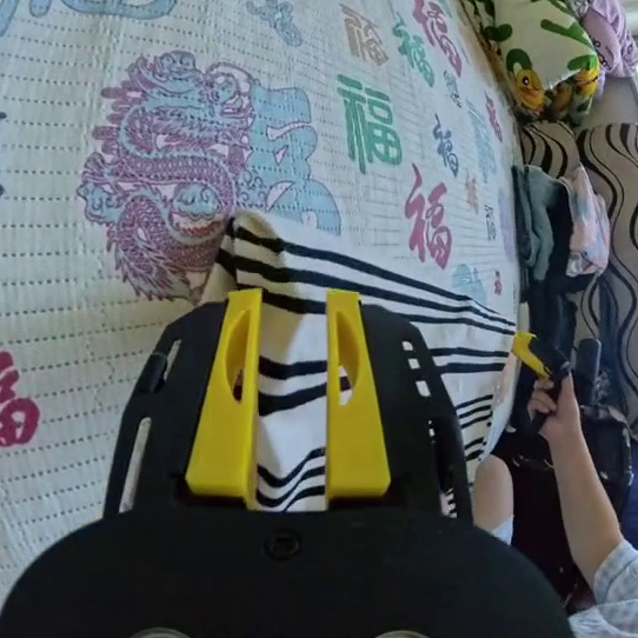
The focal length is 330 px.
Give the depth of the point at <112, 425> relative to the camera. Answer in mm. Approximately 149 mm.
Give the depth of the point at <174, 393> relative to the camera. Answer in mm. Approximately 79 mm.
Give the depth of the point at <426, 2> relative to the camera. Answer in mm. Approximately 427 mm.
